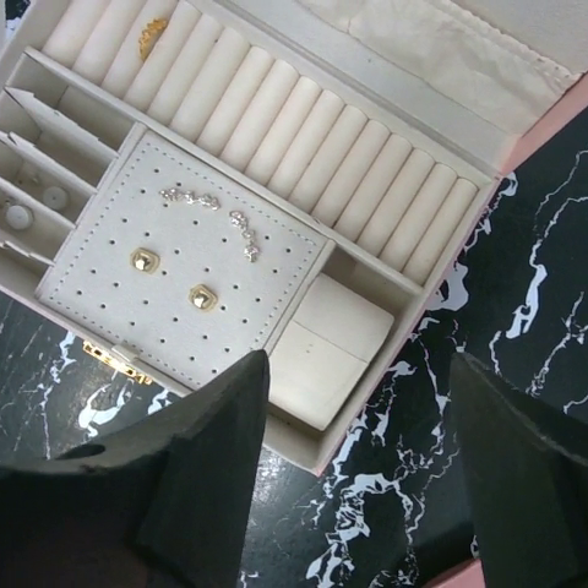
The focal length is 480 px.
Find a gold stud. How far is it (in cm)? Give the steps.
Location: (145, 260)
Endpoints: (131, 255), (158, 266)
Span in pixels = √((158 - 131)² + (266 - 255)²) = 29 px
True span ≈ 1.3 cm
Depth = focal length · true span / span in pixels = 480 · 1.3 / 29 = 21.5 cm
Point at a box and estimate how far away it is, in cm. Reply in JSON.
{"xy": [357, 147], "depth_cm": 24.2}
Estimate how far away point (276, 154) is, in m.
0.241
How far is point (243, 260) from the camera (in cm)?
23.2
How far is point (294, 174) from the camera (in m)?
0.241
